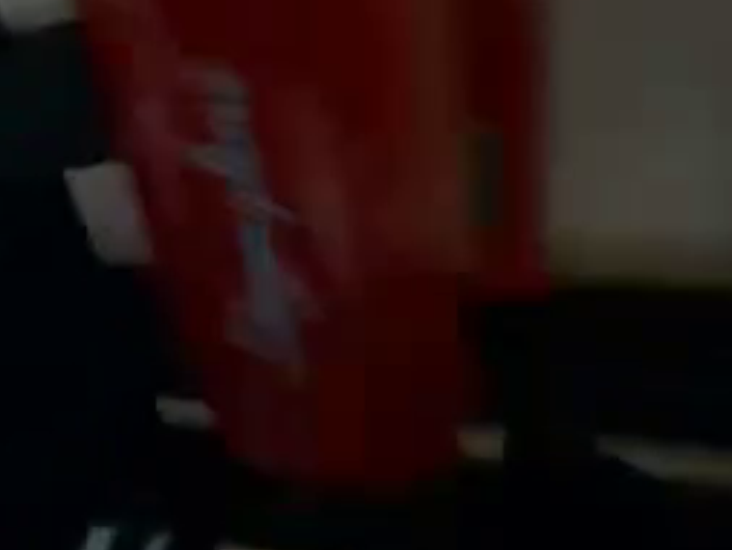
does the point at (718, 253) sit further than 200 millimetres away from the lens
no
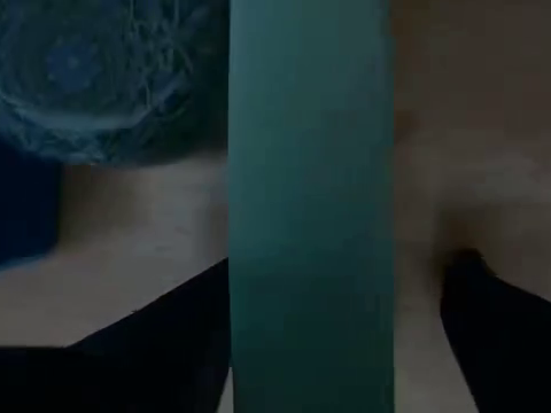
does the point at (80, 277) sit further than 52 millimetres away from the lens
yes
